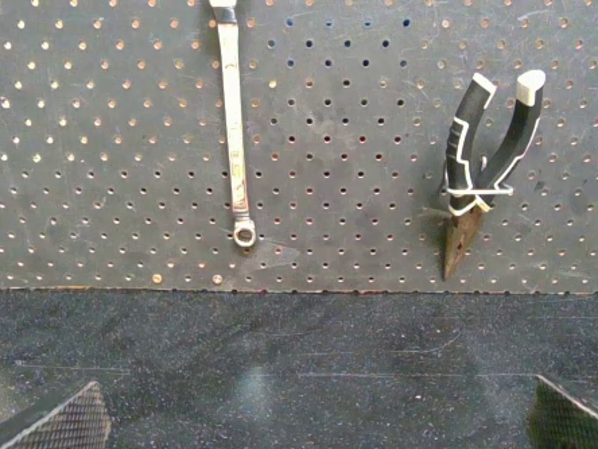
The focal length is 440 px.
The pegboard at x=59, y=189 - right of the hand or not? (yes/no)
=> no
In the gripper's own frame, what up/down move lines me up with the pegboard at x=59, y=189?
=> down by 4.1 centimeters
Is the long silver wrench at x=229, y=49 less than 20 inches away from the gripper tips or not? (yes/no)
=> yes
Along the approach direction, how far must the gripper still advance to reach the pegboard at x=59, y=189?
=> 24.5 centimeters
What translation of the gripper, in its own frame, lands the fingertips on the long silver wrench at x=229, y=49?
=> left by 6.7 centimeters / up by 6.0 centimeters / forward by 24.5 centimeters
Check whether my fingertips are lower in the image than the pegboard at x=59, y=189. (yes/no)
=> yes
